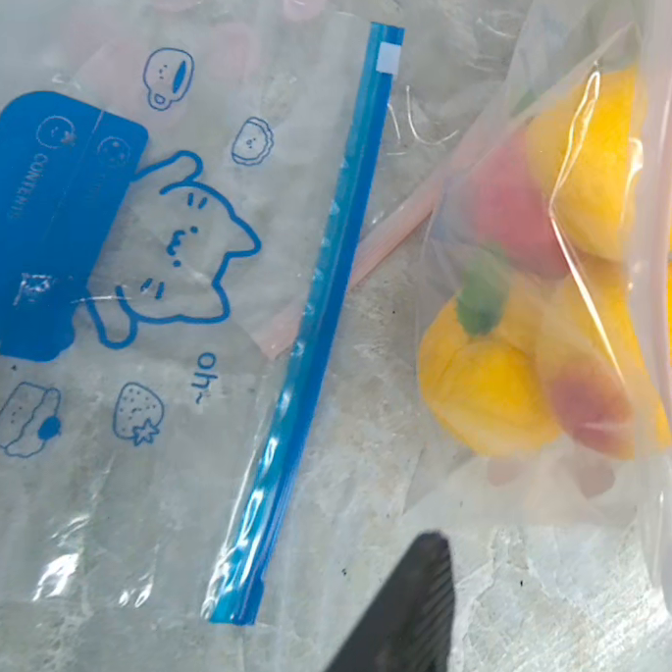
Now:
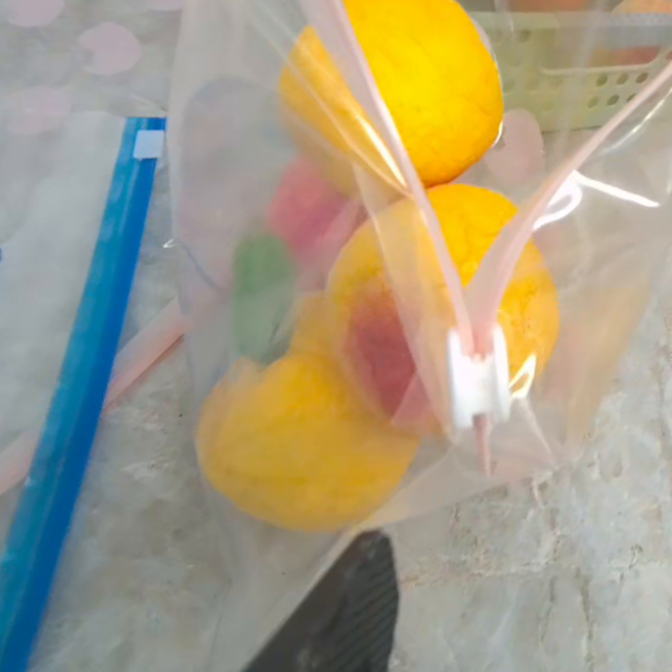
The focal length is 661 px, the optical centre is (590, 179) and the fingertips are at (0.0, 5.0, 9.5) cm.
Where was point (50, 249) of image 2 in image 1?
[309, 142]
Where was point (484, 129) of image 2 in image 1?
out of view
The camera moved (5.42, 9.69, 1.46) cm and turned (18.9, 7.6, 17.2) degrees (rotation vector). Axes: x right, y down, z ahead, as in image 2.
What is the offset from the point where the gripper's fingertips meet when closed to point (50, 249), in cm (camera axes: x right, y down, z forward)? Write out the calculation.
Same point in image 1: (309, 142)
Lens distortion: small
Without the rotation = (309, 142) rotated by (-18.9, -7.6, -17.2) degrees = (215, 480)
Disparity in y = 480 - 249 = 231 px
Pixels from centre = 480 - 179 = 301 px
Depth = (focal length * move down - pixels from centre * move ahead) / disparity = (661 * 9.69 - 301 * 1.46) / 231 = (6405.09 - 439.46) / 231 = 5965.63 / 231 = 25.8 cm
Right of the camera = (x - centre x) * depth / focal length = (50 - 590) * 25.8 / 661 = -21.1 cm
Down from the camera = (y - centre y) * depth / focal length = (249 - 179) * 25.8 / 661 = 2.7 cm
From the fingertips = (right, down, depth) - fingertips = (-21.1, 2.7, 25.8) - (0.0, 5.0, 9.5) = (-21.1, -2.3, 16.3) cm
Would closing now pinch that exact spot? no
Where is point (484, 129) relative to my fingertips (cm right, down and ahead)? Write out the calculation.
Same point in image 1: out of view, so can't triangulate
Depth by eye ≈ 20.1 cm
Right of the camera = (x - centre x) * depth / focal length = (484 - 590) * 20.1 / 661 = -3.2 cm
Down from the camera = (y - centre y) * depth / focal length = (129 - 179) * 20.1 / 661 = -1.5 cm
From the fingertips = (right, down, depth) - fingertips = (-3.2, -1.5, 20.1) - (0.0, 5.0, 9.5) = (-3.2, -6.5, 10.6) cm
Would closing now pinch that exact spot? no
